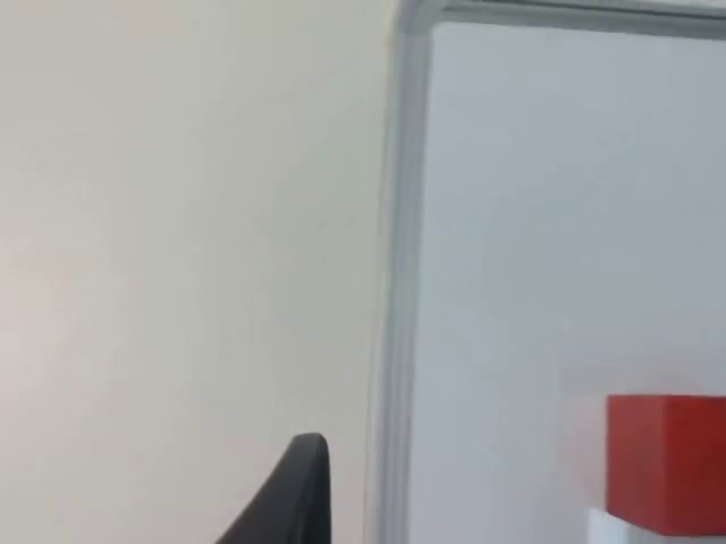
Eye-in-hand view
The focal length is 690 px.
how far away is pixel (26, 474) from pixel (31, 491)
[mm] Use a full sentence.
The real-world distance between pixel (31, 491) and pixel (26, 474) is approximately 7 millimetres.
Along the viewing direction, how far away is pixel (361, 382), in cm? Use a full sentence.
The distance from the camera to pixel (361, 382) is 31 centimetres.
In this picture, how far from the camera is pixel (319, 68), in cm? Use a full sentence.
The camera is separated from pixel (319, 68) by 34 centimetres.
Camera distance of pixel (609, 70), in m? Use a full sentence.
Looking through the camera, pixel (609, 70) is about 0.36 metres away.
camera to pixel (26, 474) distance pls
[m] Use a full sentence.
Measured from the camera, pixel (26, 474) is 0.29 metres away.
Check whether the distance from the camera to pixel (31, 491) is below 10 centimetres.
Nope.
